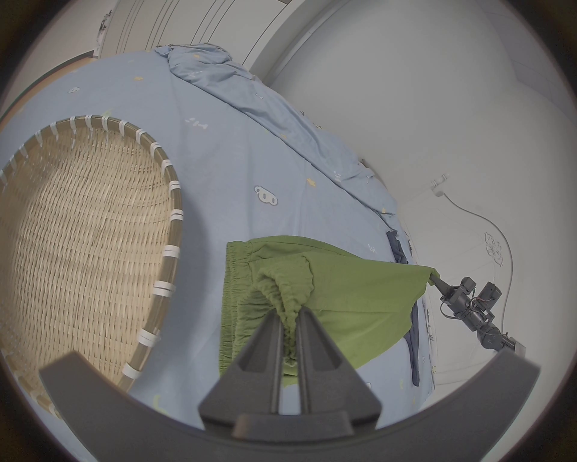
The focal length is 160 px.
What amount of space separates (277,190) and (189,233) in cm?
19.9

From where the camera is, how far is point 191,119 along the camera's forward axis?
25.6 centimetres

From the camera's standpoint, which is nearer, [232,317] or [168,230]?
[168,230]

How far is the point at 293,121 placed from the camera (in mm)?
477

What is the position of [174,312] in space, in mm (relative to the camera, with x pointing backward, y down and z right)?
(-126, 84, -117)

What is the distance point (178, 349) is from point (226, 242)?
139 mm

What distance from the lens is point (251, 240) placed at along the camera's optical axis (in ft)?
0.723

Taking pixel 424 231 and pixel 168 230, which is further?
pixel 424 231

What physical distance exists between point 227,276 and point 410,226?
1.364 metres

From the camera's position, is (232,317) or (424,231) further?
(424,231)

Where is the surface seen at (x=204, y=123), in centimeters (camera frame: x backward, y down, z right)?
(-27.5, -23.6, -18.6)

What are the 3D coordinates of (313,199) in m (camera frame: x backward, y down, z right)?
(-0.395, -0.081, 0.064)

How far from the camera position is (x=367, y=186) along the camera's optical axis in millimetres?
656

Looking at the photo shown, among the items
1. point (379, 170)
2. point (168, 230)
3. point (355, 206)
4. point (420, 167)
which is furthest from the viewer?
point (379, 170)

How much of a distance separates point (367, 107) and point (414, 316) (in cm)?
156.3

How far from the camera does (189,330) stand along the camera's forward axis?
0.127 metres

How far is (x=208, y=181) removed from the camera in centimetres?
22.3

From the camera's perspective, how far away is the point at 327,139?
61.7 cm

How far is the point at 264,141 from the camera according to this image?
382mm

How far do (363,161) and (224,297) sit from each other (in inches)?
66.87

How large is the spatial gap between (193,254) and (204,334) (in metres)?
0.092

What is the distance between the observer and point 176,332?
0.118m

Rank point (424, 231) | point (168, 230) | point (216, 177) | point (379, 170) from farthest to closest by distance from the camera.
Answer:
1. point (379, 170)
2. point (424, 231)
3. point (216, 177)
4. point (168, 230)
